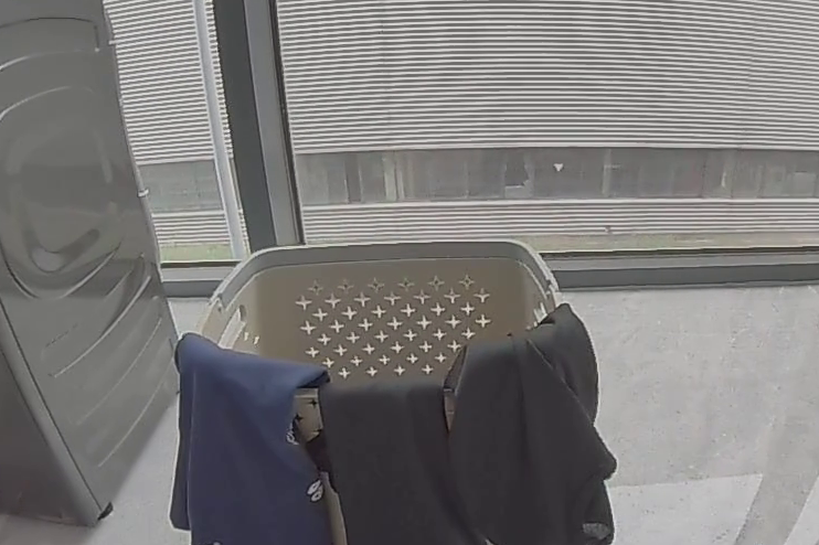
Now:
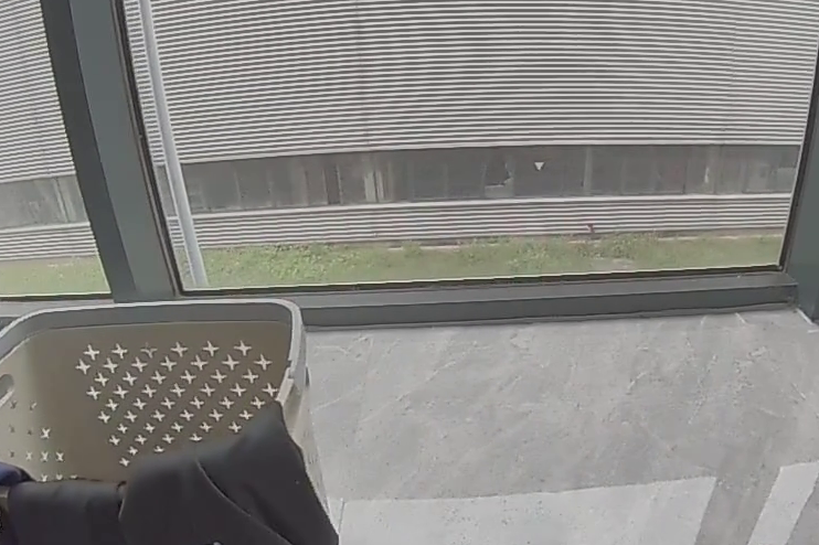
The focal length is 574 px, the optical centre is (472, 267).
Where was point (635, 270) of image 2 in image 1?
[719, 247]
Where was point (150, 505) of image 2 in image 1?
[481, 390]
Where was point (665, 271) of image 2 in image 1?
[744, 248]
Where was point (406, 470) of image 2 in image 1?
hidden
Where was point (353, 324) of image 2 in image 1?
hidden
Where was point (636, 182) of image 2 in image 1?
[726, 167]
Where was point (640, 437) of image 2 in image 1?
[750, 380]
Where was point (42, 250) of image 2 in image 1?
[165, 218]
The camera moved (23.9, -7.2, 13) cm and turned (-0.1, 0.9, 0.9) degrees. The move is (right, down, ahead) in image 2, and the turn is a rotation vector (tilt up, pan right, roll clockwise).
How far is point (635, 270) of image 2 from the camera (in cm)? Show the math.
Same point in image 1: (719, 247)
Lens distortion: too large to triangulate
Estimated depth: about 128.5 cm
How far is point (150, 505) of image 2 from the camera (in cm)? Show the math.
Same point in image 1: (481, 390)
Lens distortion: too large to triangulate
Estimated depth: about 36.8 cm
